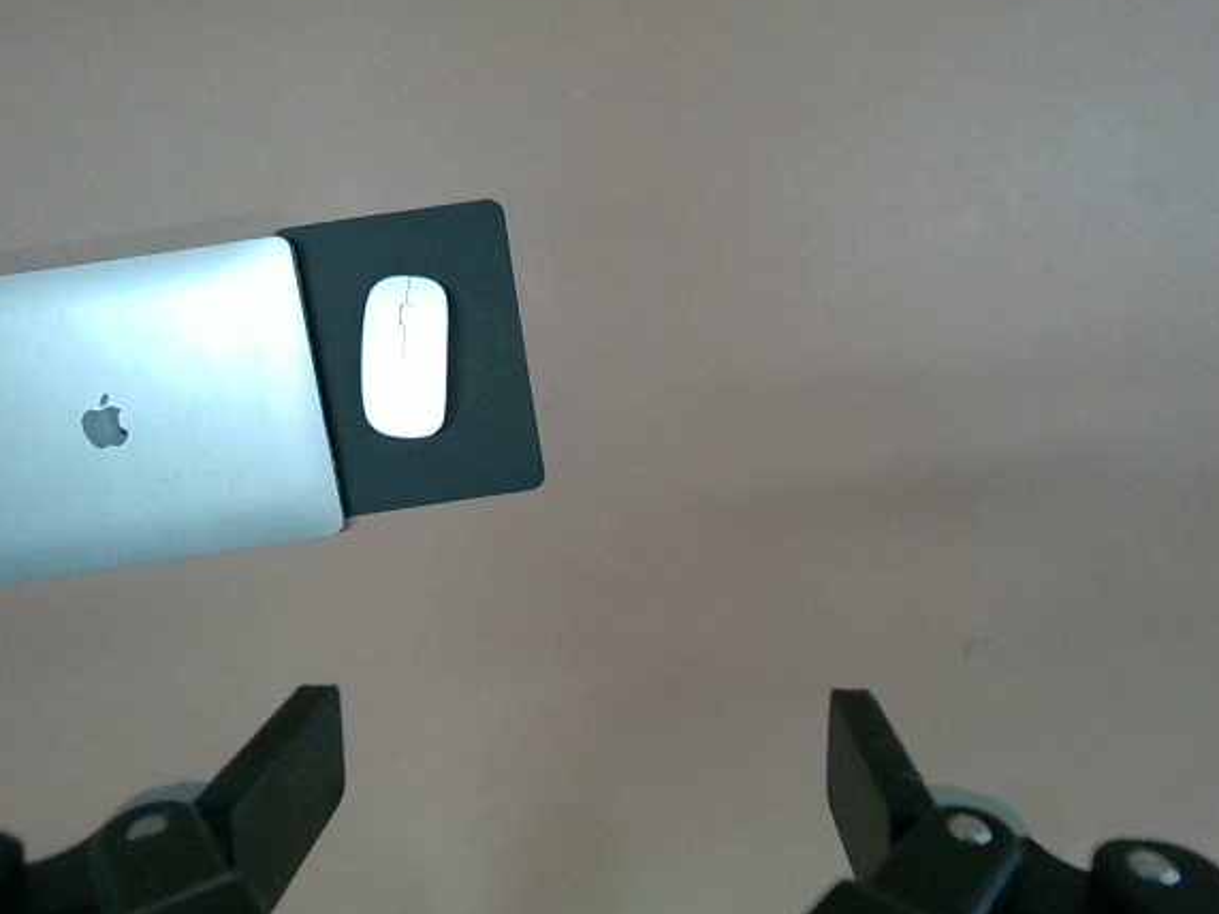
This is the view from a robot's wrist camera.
width of the white mouse @ 404,344 in scene: 2.3 in
range to the white mouse @ 404,344: 22.3 in
the white mouse @ 404,344 length: 4.4 in
depth reading for the silver laptop @ 133,400: 22.4 in
